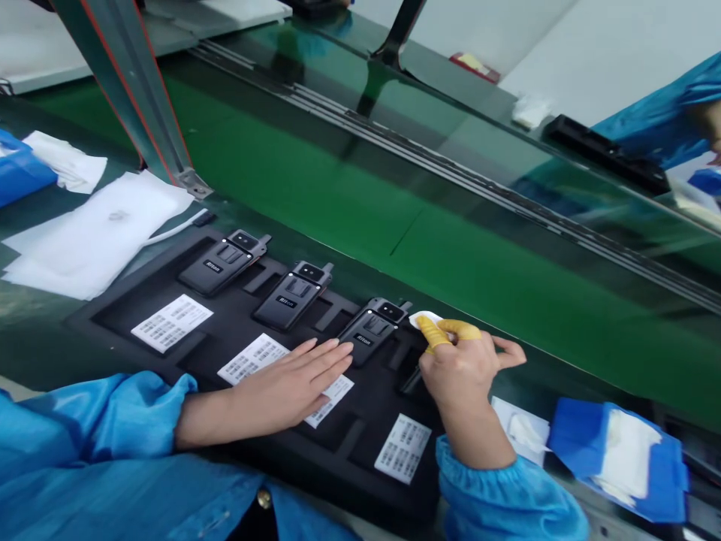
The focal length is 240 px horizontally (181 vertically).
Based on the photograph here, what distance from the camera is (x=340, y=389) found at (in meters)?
0.308

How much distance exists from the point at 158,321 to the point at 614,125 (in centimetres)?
174.4

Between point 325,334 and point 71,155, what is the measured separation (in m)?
0.522

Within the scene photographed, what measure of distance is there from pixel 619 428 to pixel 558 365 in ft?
0.383

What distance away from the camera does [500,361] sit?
277 mm

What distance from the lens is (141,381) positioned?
19.4cm

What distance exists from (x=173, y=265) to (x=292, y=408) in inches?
10.42

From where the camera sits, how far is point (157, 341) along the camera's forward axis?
9.95 inches

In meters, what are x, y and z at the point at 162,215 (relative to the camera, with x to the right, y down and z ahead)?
(-0.295, -0.109, 0.318)

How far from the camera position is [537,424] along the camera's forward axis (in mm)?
408

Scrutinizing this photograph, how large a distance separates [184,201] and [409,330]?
1.383 ft

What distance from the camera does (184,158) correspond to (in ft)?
1.034

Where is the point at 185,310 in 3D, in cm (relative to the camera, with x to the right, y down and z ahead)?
(-22.6, 6.9, 27.9)

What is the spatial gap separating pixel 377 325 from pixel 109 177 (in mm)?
497

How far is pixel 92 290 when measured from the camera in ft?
0.825

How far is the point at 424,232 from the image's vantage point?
1.752 feet

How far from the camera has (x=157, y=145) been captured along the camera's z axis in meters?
0.269

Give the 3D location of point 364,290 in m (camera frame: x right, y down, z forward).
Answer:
(0.004, 0.044, 0.396)
